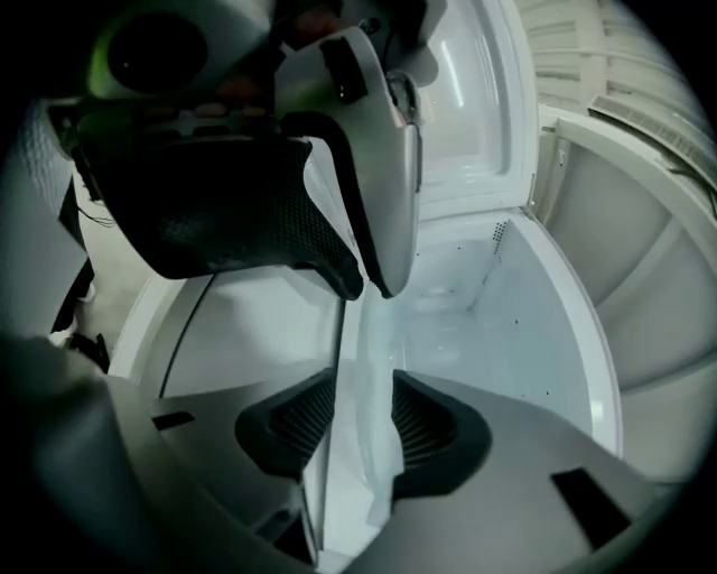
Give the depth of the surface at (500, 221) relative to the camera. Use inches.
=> ~6.4 in.
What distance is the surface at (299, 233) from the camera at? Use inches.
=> ~3.7 in.
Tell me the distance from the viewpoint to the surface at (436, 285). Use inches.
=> ~11.7 in.
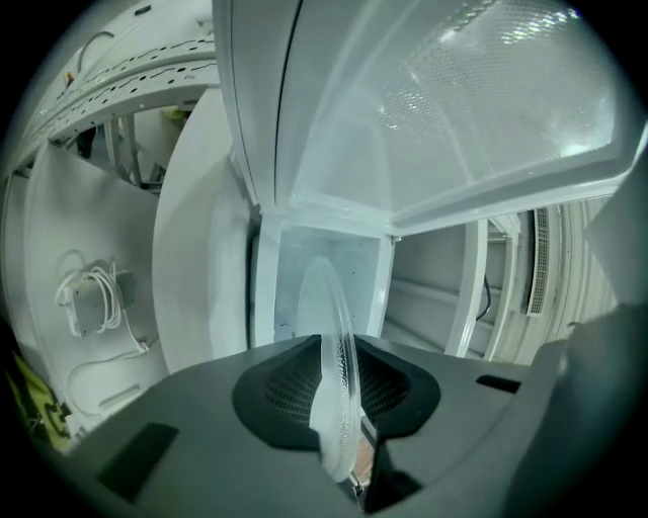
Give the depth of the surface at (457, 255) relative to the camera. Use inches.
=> ~10.6 in.
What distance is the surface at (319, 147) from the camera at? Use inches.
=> ~3.7 in.
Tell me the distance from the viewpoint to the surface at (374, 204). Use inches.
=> ~7.0 in.
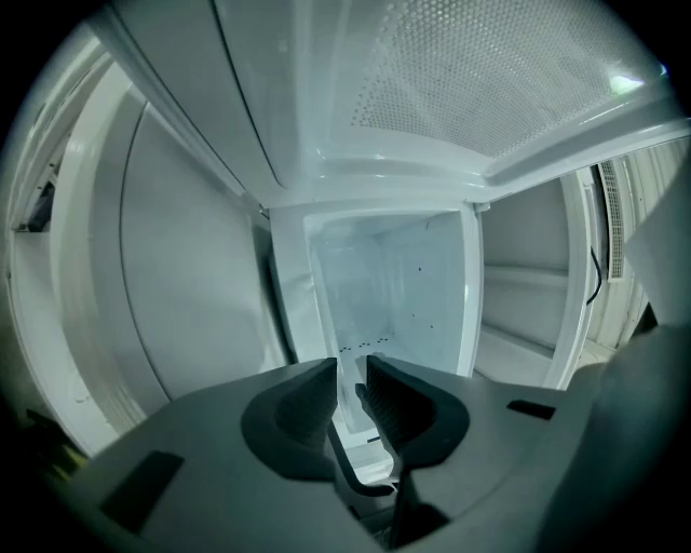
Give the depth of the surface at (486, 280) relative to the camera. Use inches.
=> ~11.7 in.
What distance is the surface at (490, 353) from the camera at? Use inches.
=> ~11.3 in.
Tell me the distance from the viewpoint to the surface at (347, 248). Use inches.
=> ~14.6 in.
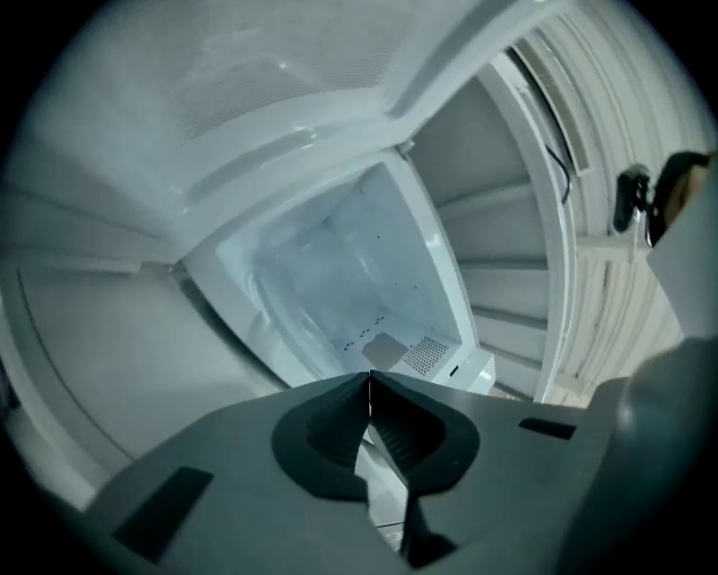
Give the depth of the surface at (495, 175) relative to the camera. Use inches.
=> ~7.9 in.
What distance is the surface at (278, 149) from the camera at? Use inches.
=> ~2.9 in.
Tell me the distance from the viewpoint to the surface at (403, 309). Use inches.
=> ~13.9 in.
